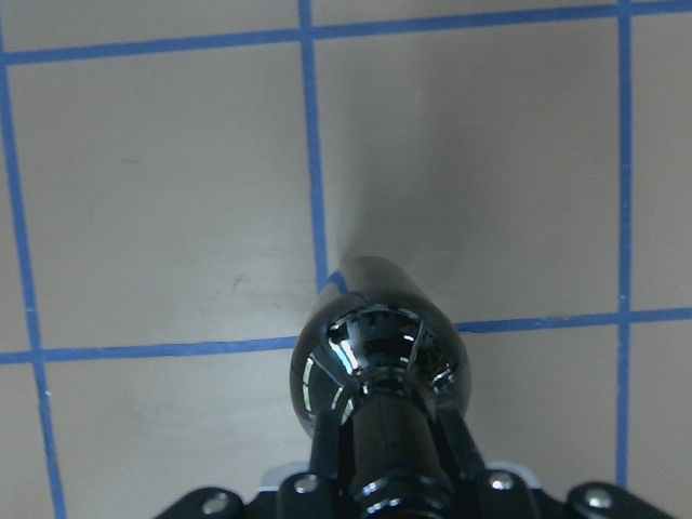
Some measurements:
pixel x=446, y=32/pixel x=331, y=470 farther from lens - pixel x=446, y=32
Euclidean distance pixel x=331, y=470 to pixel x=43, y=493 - 43 cm
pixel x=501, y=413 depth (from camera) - 42 cm
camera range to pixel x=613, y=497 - 10 cm
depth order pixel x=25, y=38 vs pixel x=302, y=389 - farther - pixel x=25, y=38
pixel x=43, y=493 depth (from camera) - 43 cm
